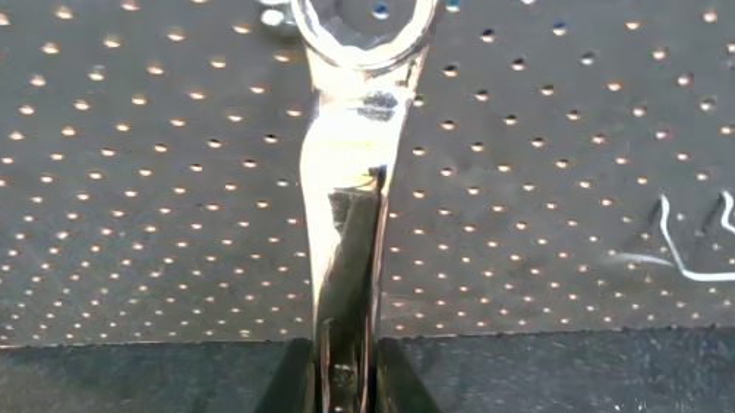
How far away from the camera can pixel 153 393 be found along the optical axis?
309 mm

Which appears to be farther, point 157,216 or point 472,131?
point 157,216

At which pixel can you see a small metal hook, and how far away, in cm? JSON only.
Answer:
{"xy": [270, 10], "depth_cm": 16.8}

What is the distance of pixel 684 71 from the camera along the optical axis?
188 mm

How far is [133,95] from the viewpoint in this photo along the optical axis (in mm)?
191

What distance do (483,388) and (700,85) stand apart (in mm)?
200

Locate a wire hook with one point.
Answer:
(716, 245)

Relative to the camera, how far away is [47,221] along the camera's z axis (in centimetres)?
24.3

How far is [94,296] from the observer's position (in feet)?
0.96

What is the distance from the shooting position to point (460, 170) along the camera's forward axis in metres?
0.22

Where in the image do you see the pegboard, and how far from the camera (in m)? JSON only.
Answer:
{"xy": [94, 150], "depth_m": 0.210}

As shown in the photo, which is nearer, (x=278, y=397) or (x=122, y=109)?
(x=278, y=397)

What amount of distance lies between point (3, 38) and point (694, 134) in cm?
28.4

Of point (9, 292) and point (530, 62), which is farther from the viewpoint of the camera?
point (9, 292)

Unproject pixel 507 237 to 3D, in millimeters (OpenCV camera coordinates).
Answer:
(73, 16, 255)

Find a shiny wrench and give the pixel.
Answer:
(350, 208)

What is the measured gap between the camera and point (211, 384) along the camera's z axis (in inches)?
12.22

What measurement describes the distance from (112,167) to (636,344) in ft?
1.05

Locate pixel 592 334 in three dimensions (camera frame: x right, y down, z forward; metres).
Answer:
(0.143, 0.082, 0.316)

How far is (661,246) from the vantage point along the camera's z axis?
26.0 centimetres

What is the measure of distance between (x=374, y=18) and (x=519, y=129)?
0.08 meters
